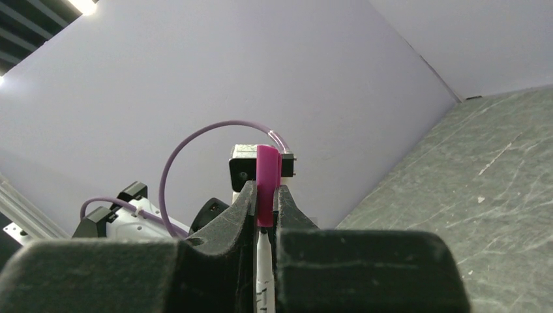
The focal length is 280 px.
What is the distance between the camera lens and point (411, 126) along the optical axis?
31.29 inches

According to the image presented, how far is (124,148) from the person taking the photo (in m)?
0.744

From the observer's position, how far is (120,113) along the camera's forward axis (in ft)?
2.425

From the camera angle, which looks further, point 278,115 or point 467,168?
point 278,115

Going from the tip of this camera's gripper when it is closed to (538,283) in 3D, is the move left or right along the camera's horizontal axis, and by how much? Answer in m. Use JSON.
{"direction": "right", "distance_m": 0.282}

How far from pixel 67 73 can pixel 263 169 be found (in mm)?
829

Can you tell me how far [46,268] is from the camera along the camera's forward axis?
33 mm

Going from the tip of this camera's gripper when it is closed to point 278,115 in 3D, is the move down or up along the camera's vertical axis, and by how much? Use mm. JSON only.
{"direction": "up", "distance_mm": 125}

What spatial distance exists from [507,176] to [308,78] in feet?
1.618

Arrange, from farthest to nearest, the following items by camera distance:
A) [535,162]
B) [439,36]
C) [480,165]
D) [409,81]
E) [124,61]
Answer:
[409,81] > [124,61] > [439,36] > [480,165] > [535,162]

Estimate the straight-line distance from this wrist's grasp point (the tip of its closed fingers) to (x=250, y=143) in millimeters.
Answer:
618

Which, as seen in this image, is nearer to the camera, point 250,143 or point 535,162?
point 535,162

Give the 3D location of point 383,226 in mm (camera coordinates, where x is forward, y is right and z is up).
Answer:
(603, 217, -152)

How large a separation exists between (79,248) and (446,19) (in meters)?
0.776

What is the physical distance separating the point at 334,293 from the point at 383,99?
82.0 cm

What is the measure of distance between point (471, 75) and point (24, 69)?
3.727 ft

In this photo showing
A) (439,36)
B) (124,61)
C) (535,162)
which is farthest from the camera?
(124,61)

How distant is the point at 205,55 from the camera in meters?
0.744

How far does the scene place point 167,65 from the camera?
740 mm

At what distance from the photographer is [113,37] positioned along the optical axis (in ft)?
2.388

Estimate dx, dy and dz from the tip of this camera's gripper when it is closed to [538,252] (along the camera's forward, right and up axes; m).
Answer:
(0.176, 0.304, -0.093)

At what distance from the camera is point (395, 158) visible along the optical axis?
2.609 feet

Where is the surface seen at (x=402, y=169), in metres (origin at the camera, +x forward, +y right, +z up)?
(0.730, 0.313, -0.038)

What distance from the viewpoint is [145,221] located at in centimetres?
38.1

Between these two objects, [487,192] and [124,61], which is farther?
[124,61]

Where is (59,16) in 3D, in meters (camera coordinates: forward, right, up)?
(2.192, -1.743, 1.086)

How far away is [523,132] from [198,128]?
0.699 m
